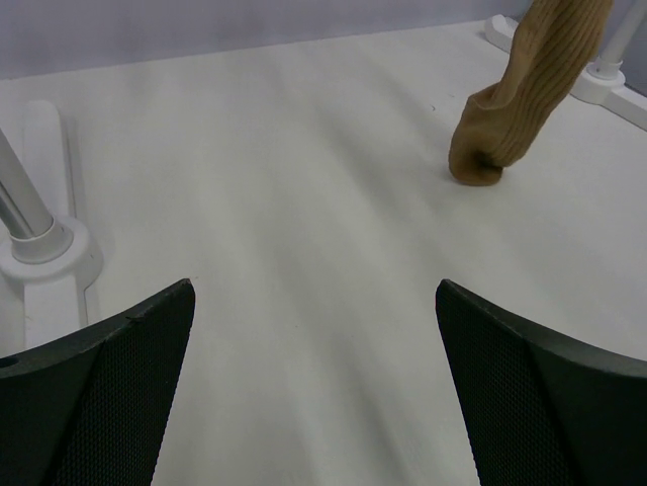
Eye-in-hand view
- If I'm looking through this camera, how far away is pixel [346, 362]? Give it in centimetres.
- Approximately 25.4 cm
- Estimate the distance from the camera to pixel [123, 341]. Give it in centimetres.
- Approximately 9.5 cm
- Pixel [320, 437]: less than 40 cm from camera?
- Yes
- camera to pixel [551, 362] distance pls
Give it in centimetres.
- Approximately 7.8 cm
- Does pixel [577, 413] lie beyond 13 cm of the camera?
- No
- distance from pixel [346, 362] to pixel [320, 437]? Give it in centimetres.
- Approximately 4.8 cm
- How far does pixel [150, 32] lie from the point of view of this shot? Give it in centimetres.
- Approximately 48.6 cm
